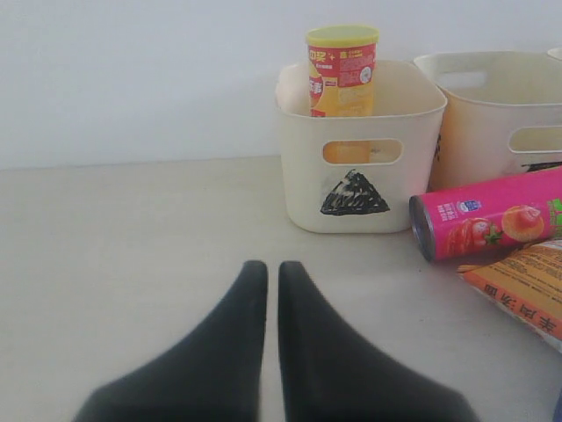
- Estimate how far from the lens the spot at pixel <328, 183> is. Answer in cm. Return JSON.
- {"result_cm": 44.8}
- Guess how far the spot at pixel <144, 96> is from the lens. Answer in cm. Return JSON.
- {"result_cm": 63.9}
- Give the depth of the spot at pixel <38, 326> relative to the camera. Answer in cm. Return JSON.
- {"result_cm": 38.7}
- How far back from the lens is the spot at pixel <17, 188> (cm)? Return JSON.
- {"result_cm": 62.9}
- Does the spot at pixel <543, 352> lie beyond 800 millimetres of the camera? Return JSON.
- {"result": false}
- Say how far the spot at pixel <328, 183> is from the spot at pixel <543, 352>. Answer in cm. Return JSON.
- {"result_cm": 23.1}
